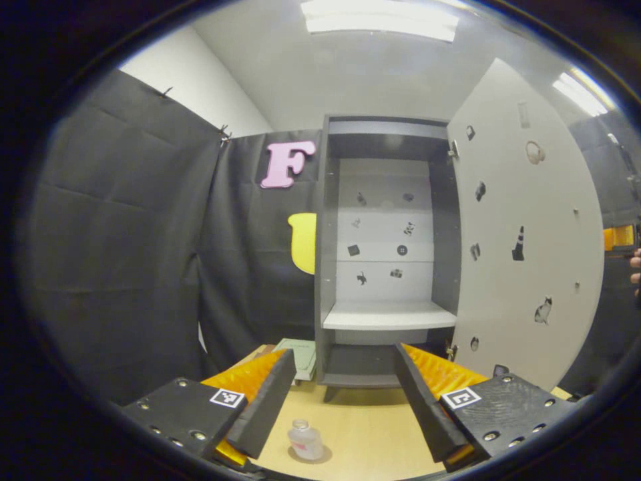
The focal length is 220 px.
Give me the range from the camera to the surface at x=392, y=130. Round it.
Along the camera's viewing axis, the surface at x=392, y=130 is 0.54 m out.
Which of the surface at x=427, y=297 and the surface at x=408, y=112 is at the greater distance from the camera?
When the surface at x=427, y=297 and the surface at x=408, y=112 are compared by camera distance, the farther is the surface at x=408, y=112.
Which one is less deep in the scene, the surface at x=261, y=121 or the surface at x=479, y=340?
Of the surface at x=261, y=121 and the surface at x=479, y=340, the shallower in depth is the surface at x=479, y=340.
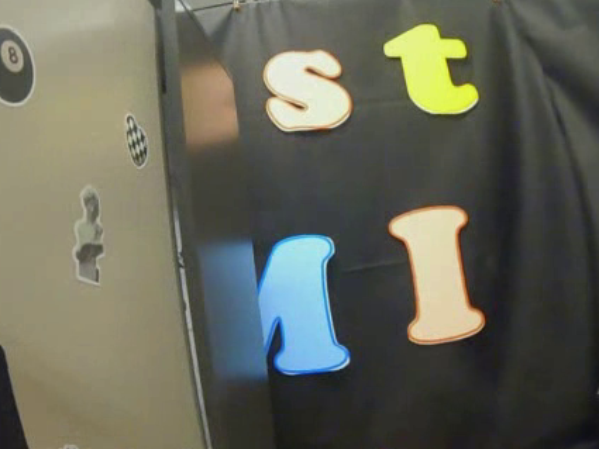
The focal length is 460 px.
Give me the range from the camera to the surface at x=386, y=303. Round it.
Along the camera's viewing axis, the surface at x=386, y=303 is 0.87 m out.
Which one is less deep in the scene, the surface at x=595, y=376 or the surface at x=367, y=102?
Of the surface at x=595, y=376 and the surface at x=367, y=102, the shallower in depth is the surface at x=595, y=376.
